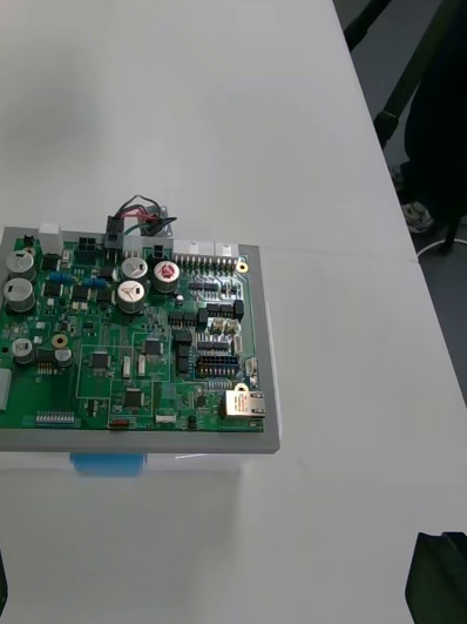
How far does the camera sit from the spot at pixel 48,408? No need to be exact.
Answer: Around 11in.
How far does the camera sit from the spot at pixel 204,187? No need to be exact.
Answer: Around 24in.
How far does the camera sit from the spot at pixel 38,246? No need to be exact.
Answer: Around 13in.
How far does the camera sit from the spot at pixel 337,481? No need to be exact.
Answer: Around 17in.
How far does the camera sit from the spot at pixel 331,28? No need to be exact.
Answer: Around 35in.
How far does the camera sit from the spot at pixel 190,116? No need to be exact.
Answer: Around 26in.
